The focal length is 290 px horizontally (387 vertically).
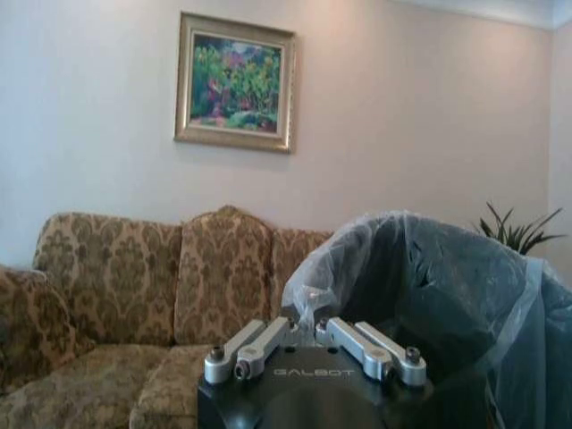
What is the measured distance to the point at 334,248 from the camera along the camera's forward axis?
24.5 cm

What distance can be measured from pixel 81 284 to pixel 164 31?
51.67 inches

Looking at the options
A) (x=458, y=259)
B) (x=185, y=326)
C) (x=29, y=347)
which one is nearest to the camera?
(x=458, y=259)

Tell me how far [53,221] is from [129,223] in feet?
1.242

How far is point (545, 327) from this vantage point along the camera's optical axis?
0.229 meters

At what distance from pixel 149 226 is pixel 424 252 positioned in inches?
66.75

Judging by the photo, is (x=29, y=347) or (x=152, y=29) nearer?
(x=29, y=347)

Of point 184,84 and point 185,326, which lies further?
point 184,84

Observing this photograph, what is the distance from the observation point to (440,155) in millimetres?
2281

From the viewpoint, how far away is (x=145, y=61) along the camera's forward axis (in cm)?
194.2

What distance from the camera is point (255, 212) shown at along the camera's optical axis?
80.29 inches

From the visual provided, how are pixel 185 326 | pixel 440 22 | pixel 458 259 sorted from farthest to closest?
pixel 440 22
pixel 185 326
pixel 458 259

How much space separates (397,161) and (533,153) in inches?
50.08

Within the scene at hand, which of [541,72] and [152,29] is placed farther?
[541,72]

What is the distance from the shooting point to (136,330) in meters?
1.545

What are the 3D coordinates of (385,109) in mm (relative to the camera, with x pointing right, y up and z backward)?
(750, 615, -2210)

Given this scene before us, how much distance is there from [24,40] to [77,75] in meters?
0.335

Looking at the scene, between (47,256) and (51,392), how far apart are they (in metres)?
0.718

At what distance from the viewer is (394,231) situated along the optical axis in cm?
26.8

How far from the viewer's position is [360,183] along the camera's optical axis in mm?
2165

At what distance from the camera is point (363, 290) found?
258 millimetres

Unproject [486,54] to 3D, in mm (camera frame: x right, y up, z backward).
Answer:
(1647, 1007, -2367)

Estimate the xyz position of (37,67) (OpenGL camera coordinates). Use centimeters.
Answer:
(-159.5, 71.4, -184.9)
